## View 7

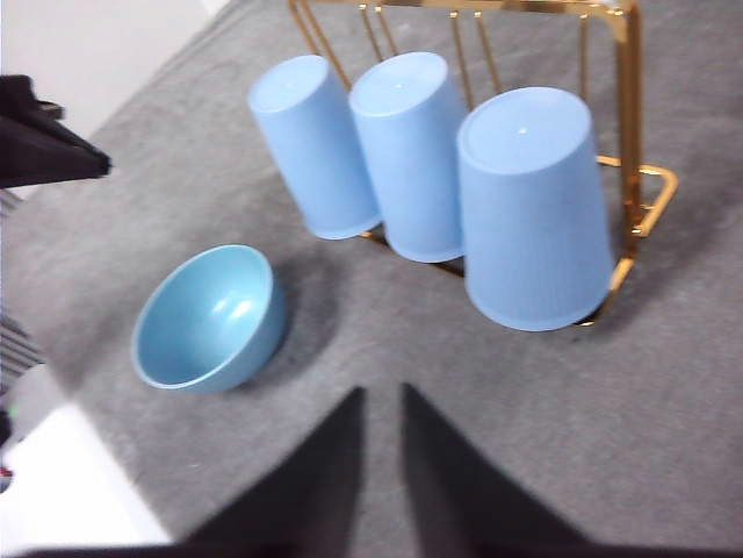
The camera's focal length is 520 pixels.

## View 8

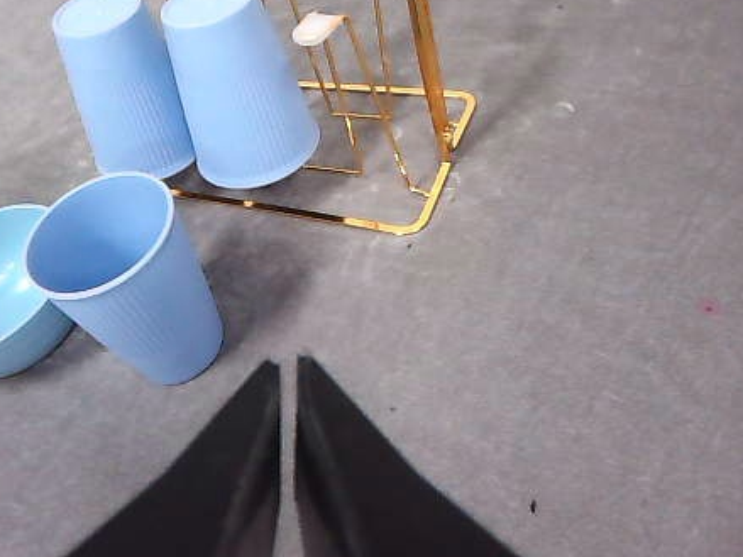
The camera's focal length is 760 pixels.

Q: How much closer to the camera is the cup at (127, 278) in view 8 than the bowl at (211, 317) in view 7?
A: 8.1 centimeters
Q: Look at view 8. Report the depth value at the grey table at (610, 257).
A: approximately 40.8 centimeters
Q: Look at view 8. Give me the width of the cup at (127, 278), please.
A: approximately 7.2 centimeters
